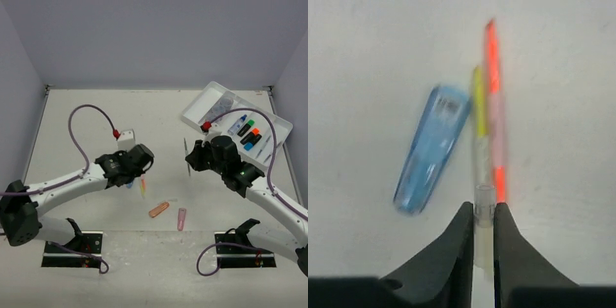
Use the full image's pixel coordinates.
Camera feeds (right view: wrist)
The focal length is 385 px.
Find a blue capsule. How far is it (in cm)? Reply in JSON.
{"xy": [430, 149], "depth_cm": 24.0}
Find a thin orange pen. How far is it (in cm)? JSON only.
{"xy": [495, 97], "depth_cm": 25.0}
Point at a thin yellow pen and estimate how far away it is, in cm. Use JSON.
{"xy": [478, 110], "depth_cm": 25.1}
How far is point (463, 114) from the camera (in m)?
0.24
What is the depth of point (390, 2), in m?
0.24
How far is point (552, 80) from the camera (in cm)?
26.0
